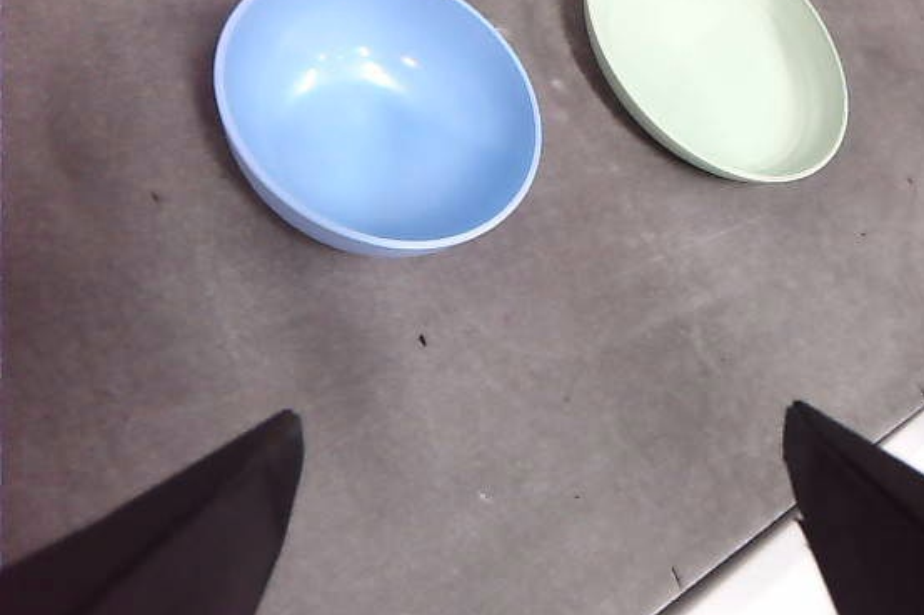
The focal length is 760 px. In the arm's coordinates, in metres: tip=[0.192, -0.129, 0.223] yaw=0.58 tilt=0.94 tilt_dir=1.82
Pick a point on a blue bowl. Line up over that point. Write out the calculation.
Blue bowl: at (379, 107)
Going straight down, the gripper lands at: (334, 568)
Error right in the picture ≈ -0.009 m, ignoring height (the point only appears right of the landing spot because of the viewpoint)
Error up in the picture ≈ 0.201 m
Picture right, in the arm's axes = (cos(yaw), sin(yaw)) = (cos(0.58), sin(0.58)) = (0.836, 0.548)
Picture up, in the arm's axes = (-sin(yaw), cos(yaw)) = (-0.548, 0.836)
Move = error right * picture right + error up * picture up = -0.009 * (0.836, 0.548) + 0.201 * (-0.548, 0.836) = (-0.118, 0.163) m
Target = tip + move = (0.192, -0.129) + (-0.118, 0.163) = (0.074, 0.034) m
Distance to move = sqrt((-0.118)^2 + 0.163^2) = 0.201 m
Already lined up (within 0.02 m)? 0.201 >= 0.02, so no
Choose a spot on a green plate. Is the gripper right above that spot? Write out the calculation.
Green plate: at (718, 54)
Going straight down, the gripper lands at: (334, 568)
Error right in the picture ≈ 0.208 m
Error up in the picture ≈ 0.324 m
Picture right, in the arm's axes = (cos(yaw), sin(yaw)) = (cos(0.58), sin(0.58)) = (0.836, 0.548)
Picture up, in the arm's axes = (-sin(yaw), cos(yaw)) = (-0.548, 0.836)
Move = error right * picture right + error up * picture up = 0.208 * (0.836, 0.548) + 0.324 * (-0.548, 0.836) = (-0.004, 0.385) m
Target = tip + move = (0.192, -0.129) + (-0.004, 0.385) = (0.188, 0.256) m
Distance to move = sqrt((-0.004)^2 + 0.385^2) = 0.385 m
Lined up (within 0.02 m)? 0.385 >= 0.02, so no
